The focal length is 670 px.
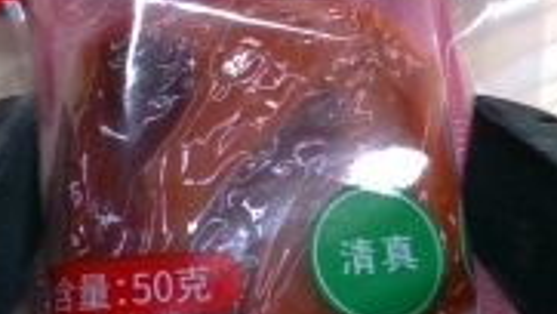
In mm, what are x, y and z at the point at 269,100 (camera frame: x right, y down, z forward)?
(-1, -7, 82)

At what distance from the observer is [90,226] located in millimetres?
79

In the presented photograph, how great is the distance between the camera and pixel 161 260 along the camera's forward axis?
0.253 ft

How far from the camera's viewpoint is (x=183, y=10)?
8.3 centimetres

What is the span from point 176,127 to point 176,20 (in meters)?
0.014

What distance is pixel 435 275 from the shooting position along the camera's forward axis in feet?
0.266

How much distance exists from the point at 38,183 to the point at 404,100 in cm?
4.8

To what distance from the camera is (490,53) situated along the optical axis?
0.406ft

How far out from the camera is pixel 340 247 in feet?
0.262

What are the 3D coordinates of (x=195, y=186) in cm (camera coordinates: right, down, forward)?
(-1.0, 0.3, 7.9)

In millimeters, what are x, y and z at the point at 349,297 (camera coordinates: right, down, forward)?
(8, 16, 79)

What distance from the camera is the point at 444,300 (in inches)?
3.21

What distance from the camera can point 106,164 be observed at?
0.080m

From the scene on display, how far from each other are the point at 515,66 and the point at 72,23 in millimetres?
79

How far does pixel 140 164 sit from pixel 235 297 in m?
0.019

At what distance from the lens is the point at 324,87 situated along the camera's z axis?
8.4 centimetres
